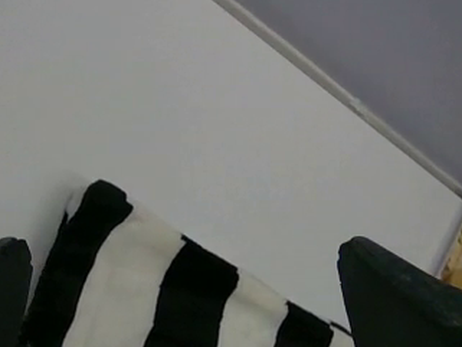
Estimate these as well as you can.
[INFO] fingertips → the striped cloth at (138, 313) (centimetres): 24.8
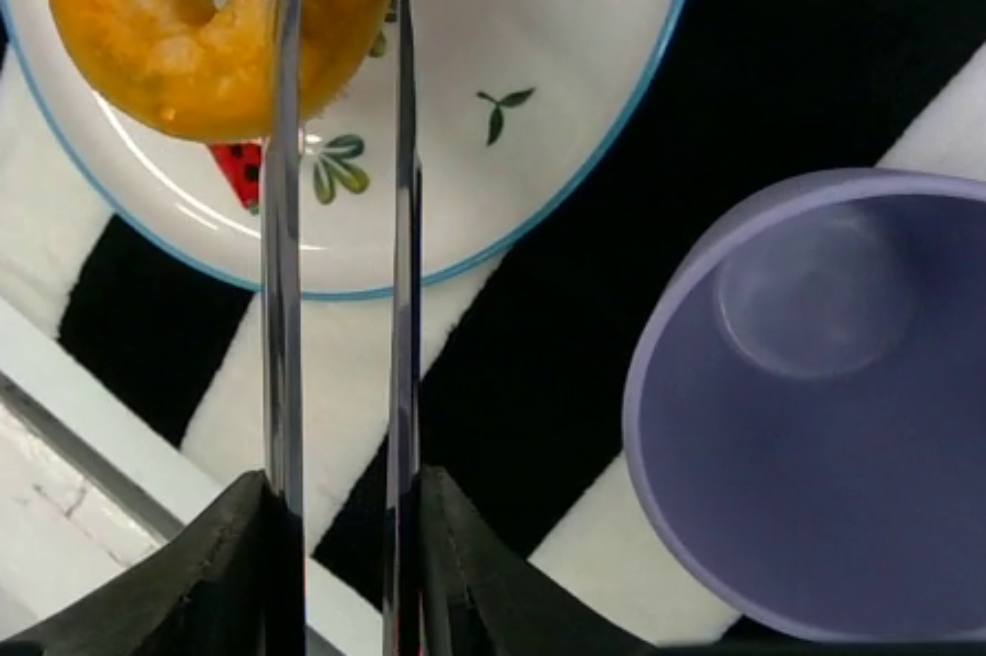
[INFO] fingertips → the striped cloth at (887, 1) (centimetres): 16.4
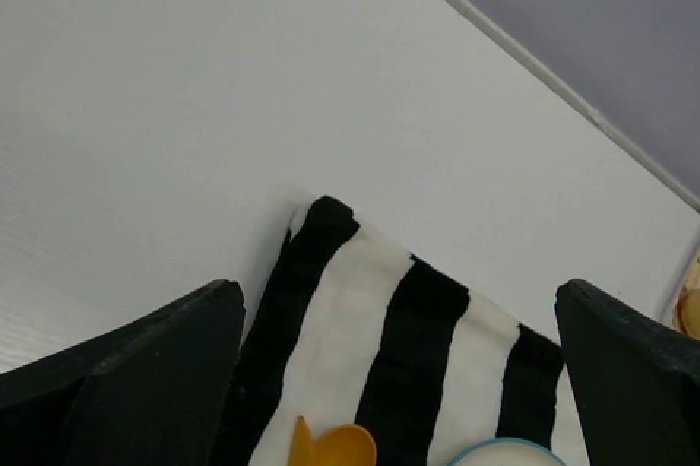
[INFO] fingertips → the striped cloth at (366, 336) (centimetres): 23.2
